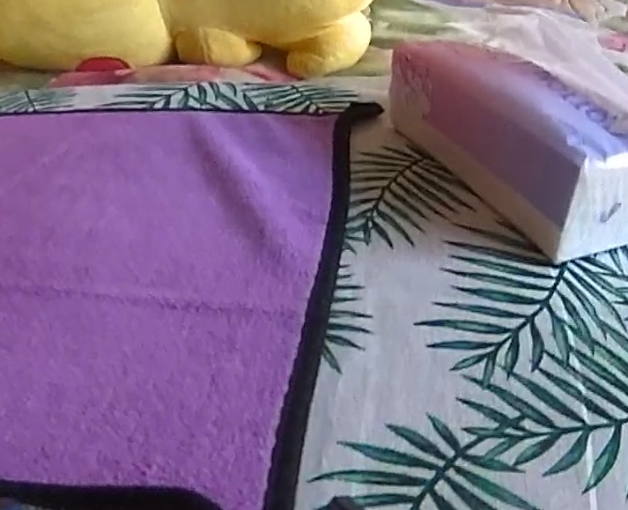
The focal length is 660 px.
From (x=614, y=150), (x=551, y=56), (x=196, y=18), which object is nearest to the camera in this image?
(x=614, y=150)

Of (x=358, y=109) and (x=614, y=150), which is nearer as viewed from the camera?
(x=614, y=150)

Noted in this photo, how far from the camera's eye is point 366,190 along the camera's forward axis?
33.4 cm

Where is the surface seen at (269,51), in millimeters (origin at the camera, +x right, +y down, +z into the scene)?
(-33, -183, 567)

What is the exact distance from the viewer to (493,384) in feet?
0.746

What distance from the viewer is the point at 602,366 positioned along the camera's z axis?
0.238 meters

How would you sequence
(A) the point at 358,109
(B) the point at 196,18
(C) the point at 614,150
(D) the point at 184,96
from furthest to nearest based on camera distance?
(B) the point at 196,18 → (D) the point at 184,96 → (A) the point at 358,109 → (C) the point at 614,150

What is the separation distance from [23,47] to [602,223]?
47.4cm

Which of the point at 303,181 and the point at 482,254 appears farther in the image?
the point at 303,181

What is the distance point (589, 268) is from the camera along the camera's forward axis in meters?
0.289

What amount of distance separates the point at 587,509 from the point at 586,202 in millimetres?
138

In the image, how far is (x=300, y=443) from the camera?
0.199 metres

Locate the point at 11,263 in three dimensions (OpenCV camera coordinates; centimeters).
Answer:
(-13.4, 0.1, 27.0)

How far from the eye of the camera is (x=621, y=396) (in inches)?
8.88

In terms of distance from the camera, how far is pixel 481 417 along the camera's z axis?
21.4 centimetres

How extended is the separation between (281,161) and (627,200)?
179 mm

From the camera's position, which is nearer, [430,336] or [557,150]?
[430,336]

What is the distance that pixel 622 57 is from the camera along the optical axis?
612 millimetres

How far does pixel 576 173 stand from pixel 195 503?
205 millimetres

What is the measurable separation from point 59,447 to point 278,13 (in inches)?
16.69

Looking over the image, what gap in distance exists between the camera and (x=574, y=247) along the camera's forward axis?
0.287 m

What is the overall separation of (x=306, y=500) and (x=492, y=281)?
0.136 metres

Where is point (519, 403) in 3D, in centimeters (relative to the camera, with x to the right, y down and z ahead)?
(7.4, 5.0, 22.0)
